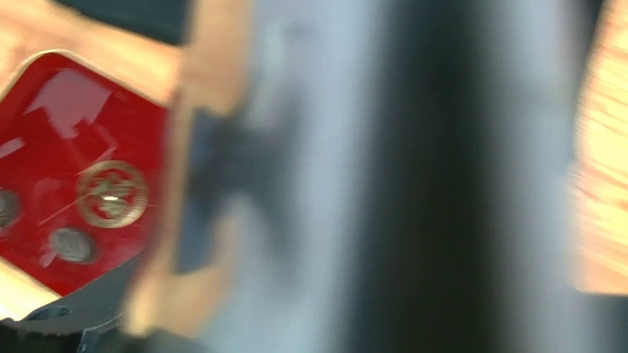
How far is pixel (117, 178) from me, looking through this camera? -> 357 mm
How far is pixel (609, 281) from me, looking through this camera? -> 379 mm
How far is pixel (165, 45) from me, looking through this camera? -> 391 mm
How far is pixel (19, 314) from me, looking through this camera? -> 327 mm
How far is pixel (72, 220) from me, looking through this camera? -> 345 mm
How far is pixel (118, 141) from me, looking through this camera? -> 364 mm
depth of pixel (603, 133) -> 410 mm
